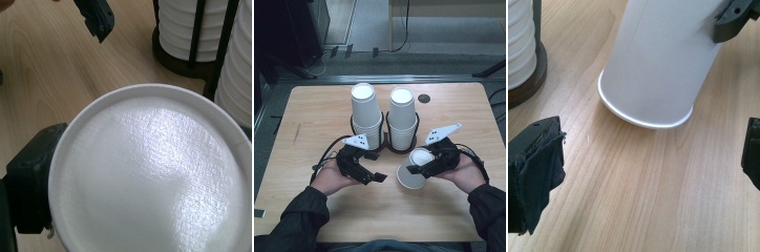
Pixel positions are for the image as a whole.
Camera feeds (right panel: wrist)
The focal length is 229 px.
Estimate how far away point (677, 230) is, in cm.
17.7
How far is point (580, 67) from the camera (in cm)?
23.2
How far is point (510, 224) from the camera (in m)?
0.068
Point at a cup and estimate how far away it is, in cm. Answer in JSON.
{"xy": [659, 63], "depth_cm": 14.8}
